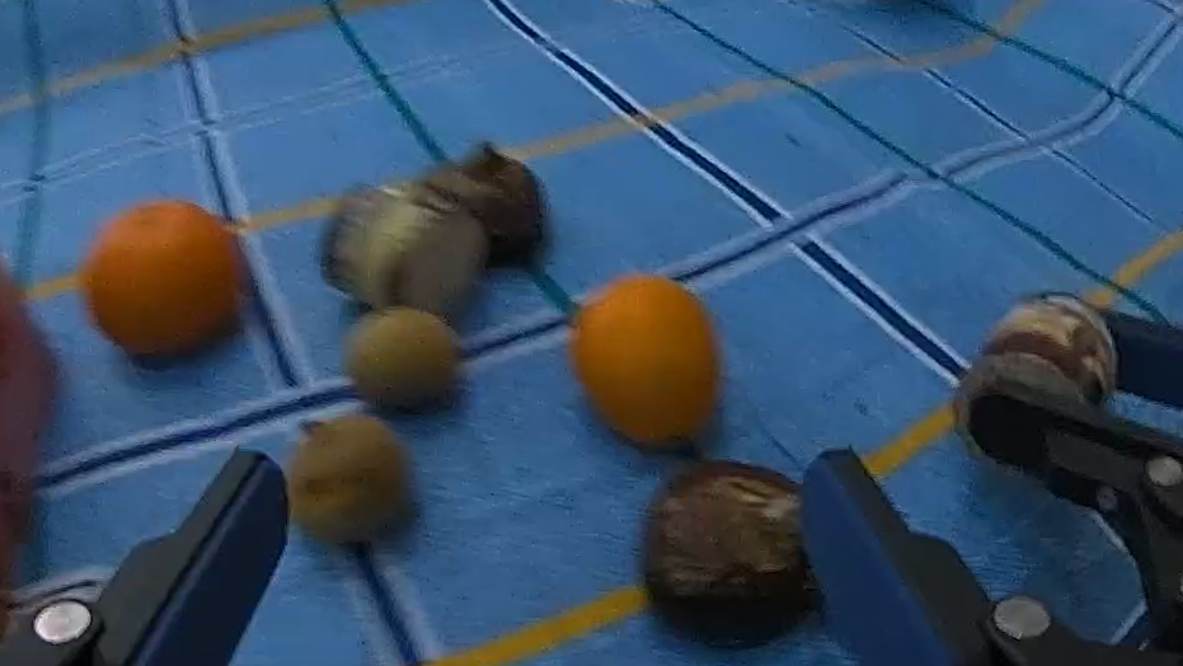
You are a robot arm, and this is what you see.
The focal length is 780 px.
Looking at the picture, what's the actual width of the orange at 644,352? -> roughly 3.3 cm
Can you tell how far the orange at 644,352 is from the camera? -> roughly 16.9 cm
